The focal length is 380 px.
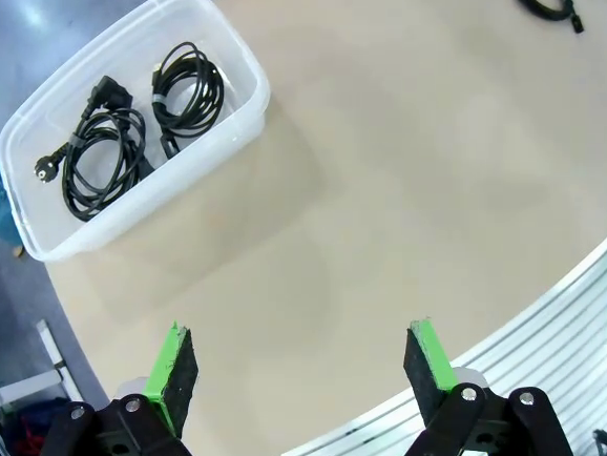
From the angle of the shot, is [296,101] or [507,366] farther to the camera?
[507,366]

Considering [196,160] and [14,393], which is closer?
[196,160]

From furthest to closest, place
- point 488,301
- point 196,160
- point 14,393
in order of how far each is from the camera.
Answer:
point 14,393 > point 488,301 > point 196,160

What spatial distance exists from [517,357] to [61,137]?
79.1 cm

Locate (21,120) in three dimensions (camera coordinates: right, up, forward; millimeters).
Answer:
(-364, 141, 383)

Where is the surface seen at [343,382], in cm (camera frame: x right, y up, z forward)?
(4.9, -18.5, 43.0)

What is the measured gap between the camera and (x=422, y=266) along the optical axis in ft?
1.429

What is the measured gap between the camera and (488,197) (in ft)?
1.433

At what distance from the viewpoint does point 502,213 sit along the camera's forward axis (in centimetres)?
43.3

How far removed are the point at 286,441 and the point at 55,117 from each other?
1.711 ft

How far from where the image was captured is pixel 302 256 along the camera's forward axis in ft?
1.470

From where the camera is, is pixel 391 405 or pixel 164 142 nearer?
pixel 164 142

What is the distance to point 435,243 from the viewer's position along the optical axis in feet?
1.434

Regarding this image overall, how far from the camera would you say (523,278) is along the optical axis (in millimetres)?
423

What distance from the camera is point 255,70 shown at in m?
0.353

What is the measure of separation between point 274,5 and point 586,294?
2.329 ft

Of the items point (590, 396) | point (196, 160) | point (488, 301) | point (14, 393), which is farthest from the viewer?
point (14, 393)

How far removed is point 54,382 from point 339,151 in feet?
5.076

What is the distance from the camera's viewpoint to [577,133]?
1.423 ft

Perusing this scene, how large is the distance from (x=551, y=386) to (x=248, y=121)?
2.157 ft

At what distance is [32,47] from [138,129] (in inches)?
74.92

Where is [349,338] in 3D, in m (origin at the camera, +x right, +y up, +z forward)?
(0.054, -0.130, 0.435)

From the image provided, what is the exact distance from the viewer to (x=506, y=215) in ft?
1.419
